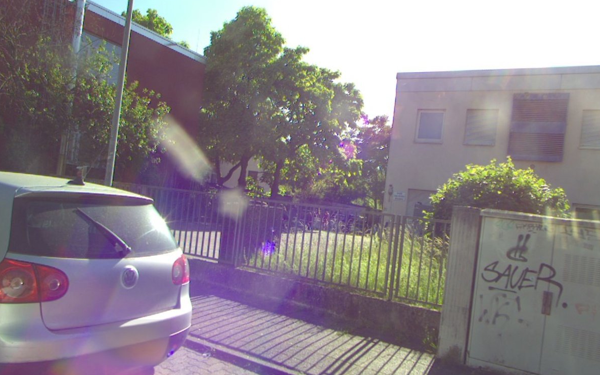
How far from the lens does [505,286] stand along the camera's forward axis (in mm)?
4977

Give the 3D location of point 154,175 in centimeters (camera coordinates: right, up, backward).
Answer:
(-634, 49, -2170)

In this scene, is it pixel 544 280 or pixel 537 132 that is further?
pixel 537 132

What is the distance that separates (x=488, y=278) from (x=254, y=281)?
3.43 m

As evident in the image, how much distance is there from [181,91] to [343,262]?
70.3 feet

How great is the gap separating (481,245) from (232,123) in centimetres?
2394

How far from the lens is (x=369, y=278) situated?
6.65 metres

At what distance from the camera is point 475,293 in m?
5.19

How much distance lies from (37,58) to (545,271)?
16652 millimetres

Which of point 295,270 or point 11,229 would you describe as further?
point 295,270

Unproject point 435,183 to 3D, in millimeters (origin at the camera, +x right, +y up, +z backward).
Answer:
(6170, 148, -22856)

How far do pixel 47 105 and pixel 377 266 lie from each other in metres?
15.3

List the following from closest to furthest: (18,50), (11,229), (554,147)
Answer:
(11,229) < (18,50) < (554,147)

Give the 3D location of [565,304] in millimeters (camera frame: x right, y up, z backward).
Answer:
(2507, -1066, -4715)

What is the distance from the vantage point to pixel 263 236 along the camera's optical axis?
8435 millimetres

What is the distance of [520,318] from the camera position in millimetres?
4879

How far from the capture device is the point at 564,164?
20322 mm

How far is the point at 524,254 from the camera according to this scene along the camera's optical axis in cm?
491

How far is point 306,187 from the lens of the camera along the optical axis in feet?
121

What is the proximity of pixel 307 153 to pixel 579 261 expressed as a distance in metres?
32.7

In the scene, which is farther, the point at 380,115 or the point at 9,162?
the point at 380,115

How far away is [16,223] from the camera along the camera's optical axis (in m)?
2.87

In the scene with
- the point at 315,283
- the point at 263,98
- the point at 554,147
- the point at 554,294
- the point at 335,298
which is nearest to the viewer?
the point at 554,294
